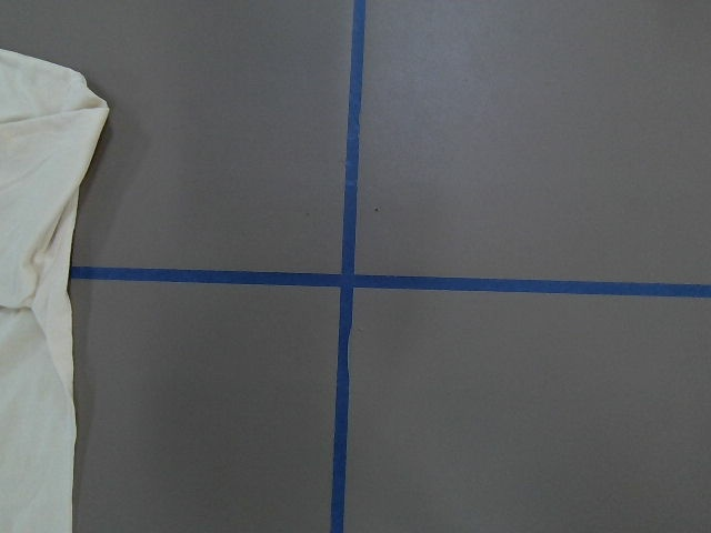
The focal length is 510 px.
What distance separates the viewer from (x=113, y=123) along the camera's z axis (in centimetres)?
41.8

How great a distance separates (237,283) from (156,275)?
0.212 ft

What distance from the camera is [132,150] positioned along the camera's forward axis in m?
0.41

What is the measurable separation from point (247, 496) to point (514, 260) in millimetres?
273

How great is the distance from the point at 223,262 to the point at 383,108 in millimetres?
178

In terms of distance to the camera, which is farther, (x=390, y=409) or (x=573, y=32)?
(x=573, y=32)

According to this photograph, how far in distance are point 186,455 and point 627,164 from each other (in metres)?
0.41

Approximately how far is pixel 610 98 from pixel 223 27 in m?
0.32

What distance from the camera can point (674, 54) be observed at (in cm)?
41.8

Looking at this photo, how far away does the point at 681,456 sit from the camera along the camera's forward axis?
1.265 ft

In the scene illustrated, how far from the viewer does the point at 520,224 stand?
405 mm

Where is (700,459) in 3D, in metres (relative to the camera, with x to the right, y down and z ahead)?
(0.261, 0.147, 0.386)

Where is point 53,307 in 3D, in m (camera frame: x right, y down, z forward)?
(-0.229, 0.032, 0.389)

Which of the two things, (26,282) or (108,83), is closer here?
(26,282)

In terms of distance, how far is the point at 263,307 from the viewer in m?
0.40

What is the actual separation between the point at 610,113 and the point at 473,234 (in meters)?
0.15

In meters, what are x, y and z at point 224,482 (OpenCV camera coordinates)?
(-0.098, 0.164, 0.385)

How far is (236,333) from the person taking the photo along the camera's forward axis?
39.7cm

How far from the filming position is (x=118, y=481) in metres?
0.39

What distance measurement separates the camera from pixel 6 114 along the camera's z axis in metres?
0.42

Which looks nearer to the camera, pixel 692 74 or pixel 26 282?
pixel 26 282
